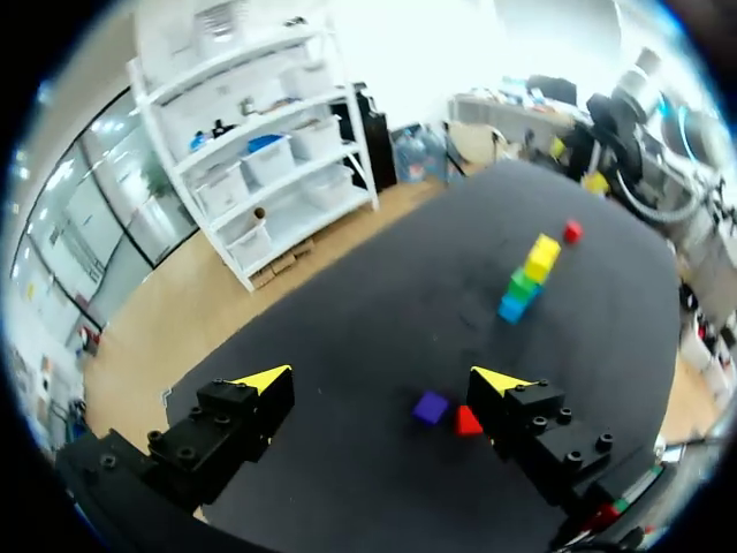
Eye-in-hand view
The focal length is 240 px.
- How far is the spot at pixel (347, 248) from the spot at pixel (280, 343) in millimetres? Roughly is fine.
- 1294 mm
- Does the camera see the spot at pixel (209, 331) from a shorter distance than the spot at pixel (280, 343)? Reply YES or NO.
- NO
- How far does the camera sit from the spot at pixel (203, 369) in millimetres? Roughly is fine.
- 338 mm
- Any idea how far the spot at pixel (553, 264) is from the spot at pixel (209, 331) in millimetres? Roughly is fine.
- 1813 mm
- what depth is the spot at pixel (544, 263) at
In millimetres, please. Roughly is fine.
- 260 mm
